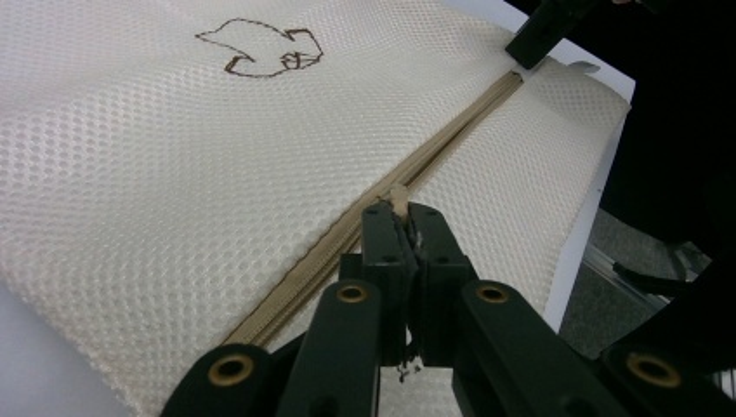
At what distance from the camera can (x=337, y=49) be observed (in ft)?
0.822

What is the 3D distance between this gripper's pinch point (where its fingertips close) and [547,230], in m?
0.121

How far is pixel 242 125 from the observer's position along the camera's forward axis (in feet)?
0.624

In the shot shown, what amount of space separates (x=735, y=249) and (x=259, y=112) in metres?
0.338

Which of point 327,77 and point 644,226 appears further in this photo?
point 644,226

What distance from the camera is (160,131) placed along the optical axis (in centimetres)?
17.3

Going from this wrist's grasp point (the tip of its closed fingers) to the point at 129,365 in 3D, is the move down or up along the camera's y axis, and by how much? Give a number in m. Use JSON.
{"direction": "down", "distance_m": 0.031}

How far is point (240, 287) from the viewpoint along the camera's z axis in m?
0.110

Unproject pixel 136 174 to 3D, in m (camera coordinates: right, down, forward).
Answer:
(-0.097, -0.014, 0.156)

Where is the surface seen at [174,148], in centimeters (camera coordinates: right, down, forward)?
(-8.8, -2.7, 17.0)

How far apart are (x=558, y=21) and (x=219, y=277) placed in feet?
0.924

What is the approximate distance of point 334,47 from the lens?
25.1 cm

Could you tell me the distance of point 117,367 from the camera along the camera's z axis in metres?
0.092

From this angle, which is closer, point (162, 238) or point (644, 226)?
point (162, 238)

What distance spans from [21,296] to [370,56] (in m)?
0.222

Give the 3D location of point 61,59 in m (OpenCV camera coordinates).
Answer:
(-0.146, -0.071, 0.177)

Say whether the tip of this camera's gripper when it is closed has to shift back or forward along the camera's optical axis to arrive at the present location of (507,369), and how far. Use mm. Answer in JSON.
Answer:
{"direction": "back", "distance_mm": 62}

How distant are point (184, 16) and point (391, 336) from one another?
235 millimetres

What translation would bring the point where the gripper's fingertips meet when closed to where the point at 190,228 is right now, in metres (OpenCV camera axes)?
(-0.070, -0.001, 0.013)

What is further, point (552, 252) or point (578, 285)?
point (578, 285)

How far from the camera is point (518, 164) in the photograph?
0.729 ft

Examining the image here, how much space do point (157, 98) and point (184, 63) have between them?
31mm

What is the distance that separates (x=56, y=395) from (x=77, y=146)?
96 millimetres

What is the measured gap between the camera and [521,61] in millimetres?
291

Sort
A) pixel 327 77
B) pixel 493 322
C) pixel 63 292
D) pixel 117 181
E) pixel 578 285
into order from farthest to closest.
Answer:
pixel 578 285, pixel 327 77, pixel 117 181, pixel 63 292, pixel 493 322

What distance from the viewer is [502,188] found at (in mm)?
205

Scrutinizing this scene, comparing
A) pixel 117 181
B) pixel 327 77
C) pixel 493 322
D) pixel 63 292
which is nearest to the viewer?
pixel 493 322
